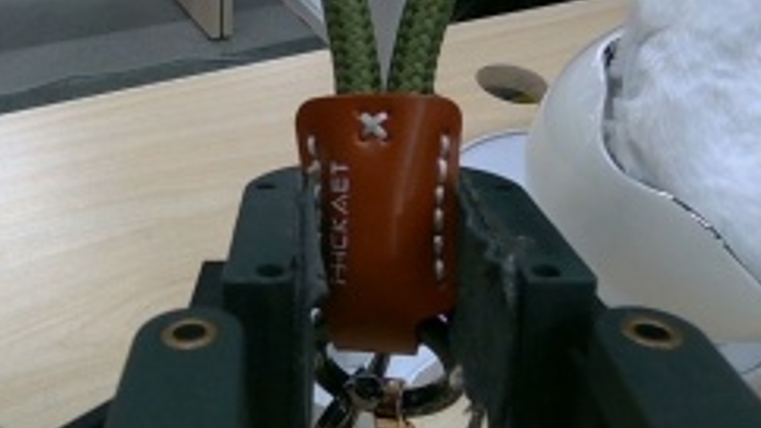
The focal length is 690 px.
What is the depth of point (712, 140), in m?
0.220
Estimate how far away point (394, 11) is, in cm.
15.7
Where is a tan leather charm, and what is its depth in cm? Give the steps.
Pixel: (375, 140)
Opposite edges: (378, 95), (378, 350)
Size in the image = 350 - 95 = 255 px
Actual size: about 3.6 cm
Depth = focal length * actual size / size in the image = 690 * 3.6 / 255 = 9.7 cm
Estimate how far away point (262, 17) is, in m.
1.867
